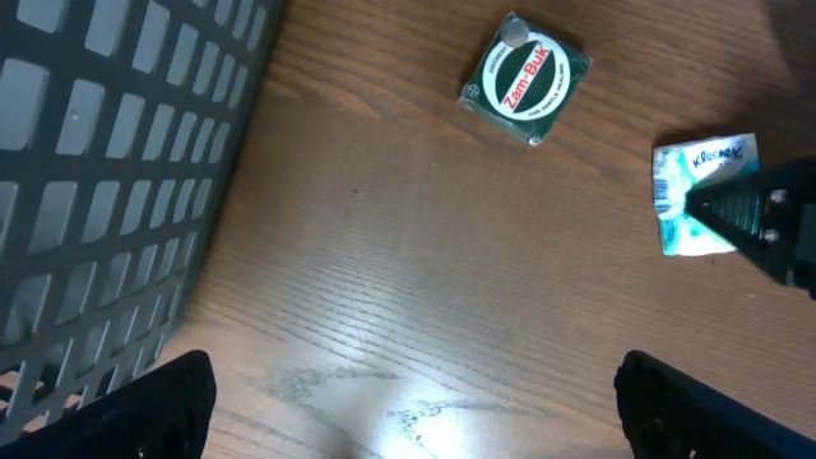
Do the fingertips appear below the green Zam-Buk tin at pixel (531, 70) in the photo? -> yes
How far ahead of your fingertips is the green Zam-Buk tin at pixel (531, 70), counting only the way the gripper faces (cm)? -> 21.1cm
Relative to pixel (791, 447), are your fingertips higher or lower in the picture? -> higher
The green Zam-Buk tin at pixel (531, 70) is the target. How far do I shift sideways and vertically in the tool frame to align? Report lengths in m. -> right 0.077m and up 0.048m
